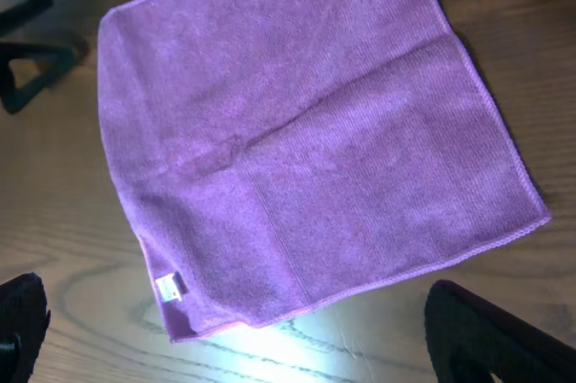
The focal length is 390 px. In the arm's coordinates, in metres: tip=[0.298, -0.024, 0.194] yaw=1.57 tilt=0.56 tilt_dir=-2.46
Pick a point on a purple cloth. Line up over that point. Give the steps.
Purple cloth: at (321, 177)
Where the gripper would land: (337, 211)
Gap right in the picture: about -0.012 m
Gap up in the picture: about 0.025 m
Picture right, in the arm's axes = (cos(yaw), sin(yaw)) = (cos(1.57), sin(1.57)) = (0.001, 1.000)
Picture up, in the arm's axes = (-sin(yaw), cos(yaw)) = (-1.000, 0.001)
Move = gap right * picture right + gap up * picture up = -0.012 * (0.001, 1.000) + 0.025 * (-1.000, 0.001) = (-0.025, -0.012) m
Target = tip + move = (0.298, -0.024) + (-0.025, -0.012) = (0.273, -0.036) m
Length of the move = sqrt((-0.025)^2 + (-0.012)^2) = 0.028 m
Lined up to begin with (within 0.02 m)? 0.028 >= 0.02, so no
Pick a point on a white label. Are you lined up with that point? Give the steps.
White label: at (167, 282)
Where the gripper would land: (337, 211)
Gap right in the picture: about -0.142 m
Gap up in the picture: about -0.069 m
Picture right, in the arm's axes = (cos(yaw), sin(yaw)) = (cos(1.57), sin(1.57)) = (0.001, 1.000)
Picture up, in the arm's axes = (-sin(yaw), cos(yaw)) = (-1.000, 0.001)
Move = gap right * picture right + gap up * picture up = -0.142 * (0.001, 1.000) + (-0.069) * (-1.000, 0.001) = (0.069, -0.142) m
Target = tip + move = (0.298, -0.024) + (0.069, -0.142) = (0.367, -0.166) m
Length of the move = sqrt(0.069^2 + (-0.142)^2) = 0.158 m
Lined up (within 0.02 m)? 0.158 >= 0.02, so no
